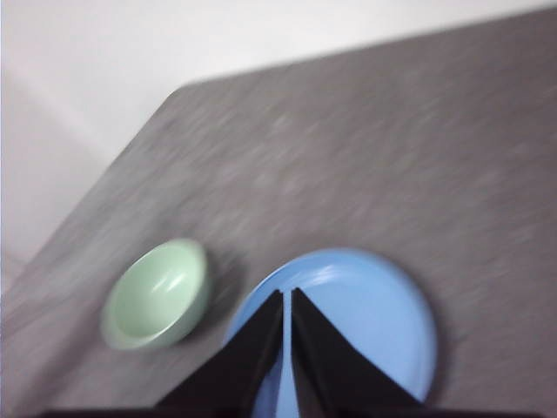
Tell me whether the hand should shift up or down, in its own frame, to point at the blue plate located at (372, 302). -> Down
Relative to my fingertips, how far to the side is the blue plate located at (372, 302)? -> Right by 83 mm
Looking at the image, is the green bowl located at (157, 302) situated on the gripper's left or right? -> Left
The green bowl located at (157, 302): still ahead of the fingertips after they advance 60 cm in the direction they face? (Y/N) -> N
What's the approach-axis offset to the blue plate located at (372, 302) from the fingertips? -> 215 mm
